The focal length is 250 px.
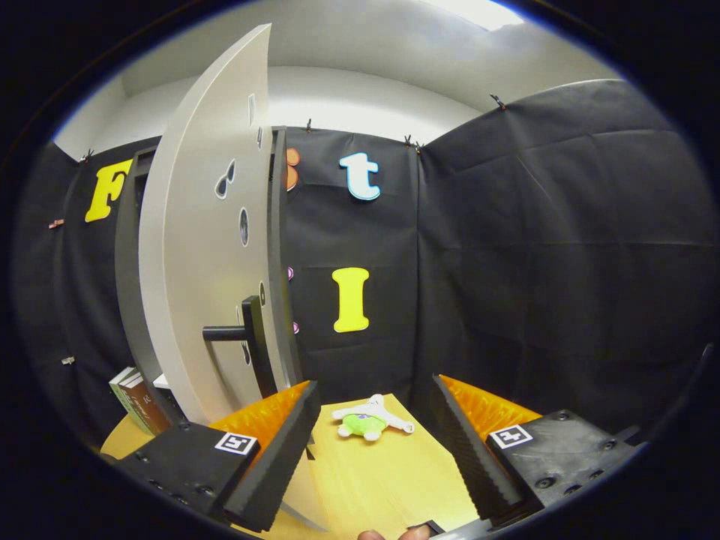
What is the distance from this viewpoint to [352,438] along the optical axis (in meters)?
0.599

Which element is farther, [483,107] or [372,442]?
[483,107]

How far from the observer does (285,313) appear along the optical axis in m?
0.441

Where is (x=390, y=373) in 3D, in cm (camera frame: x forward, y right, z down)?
(120.3, 15.8, 63.7)

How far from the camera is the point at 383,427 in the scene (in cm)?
62.5

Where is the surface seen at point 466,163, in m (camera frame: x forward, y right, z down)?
(0.875, 0.436, -0.517)

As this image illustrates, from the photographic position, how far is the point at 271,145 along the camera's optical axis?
1.412ft

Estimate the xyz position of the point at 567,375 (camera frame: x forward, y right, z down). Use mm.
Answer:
(459, 605, 348)

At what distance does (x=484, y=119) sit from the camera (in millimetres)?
709

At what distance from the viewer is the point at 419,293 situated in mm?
1204

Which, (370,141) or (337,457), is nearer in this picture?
(337,457)

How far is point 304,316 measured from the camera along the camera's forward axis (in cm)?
104.6

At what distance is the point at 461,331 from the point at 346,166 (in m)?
1.000

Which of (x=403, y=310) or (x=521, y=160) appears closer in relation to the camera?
(x=521, y=160)

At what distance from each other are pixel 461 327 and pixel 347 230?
2.293ft

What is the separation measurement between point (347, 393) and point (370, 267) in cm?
75.9

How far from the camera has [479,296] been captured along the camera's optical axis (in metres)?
0.865

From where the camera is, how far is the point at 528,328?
25.03 inches

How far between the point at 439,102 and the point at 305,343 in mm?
1955

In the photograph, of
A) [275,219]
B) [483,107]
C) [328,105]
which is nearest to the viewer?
[275,219]

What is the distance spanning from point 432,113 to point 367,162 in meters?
0.761

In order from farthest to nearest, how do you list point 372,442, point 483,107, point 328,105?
point 483,107, point 328,105, point 372,442

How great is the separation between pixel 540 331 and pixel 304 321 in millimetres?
925
